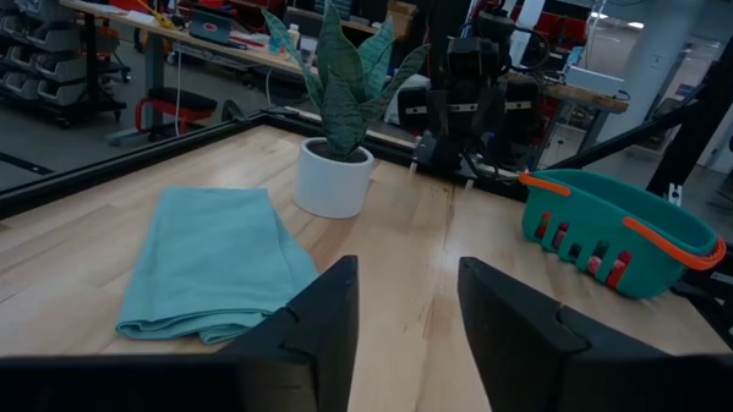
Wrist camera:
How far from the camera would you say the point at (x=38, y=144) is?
approximately 245.1 centimetres

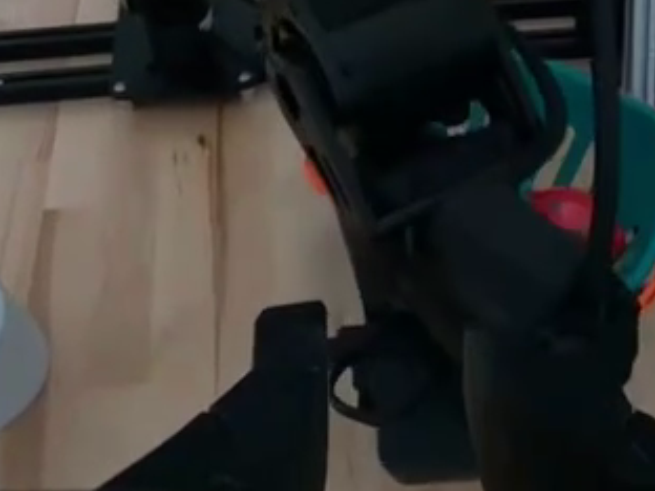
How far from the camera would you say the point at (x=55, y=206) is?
approximately 54.8 centimetres

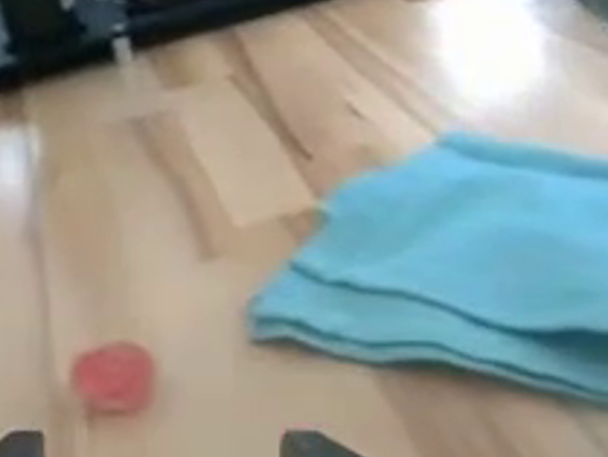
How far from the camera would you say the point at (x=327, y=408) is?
approximately 33.2 centimetres

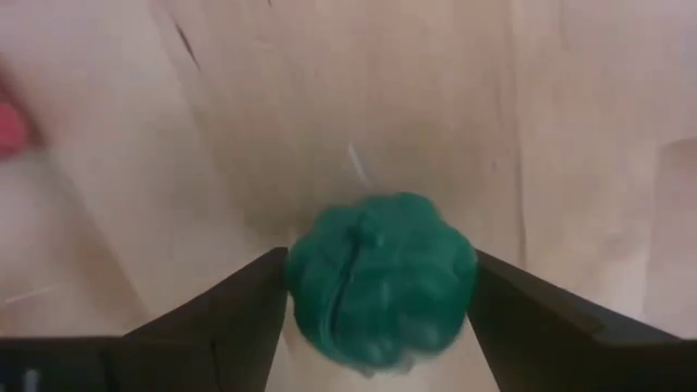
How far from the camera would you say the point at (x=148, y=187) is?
approximately 10.7 centimetres

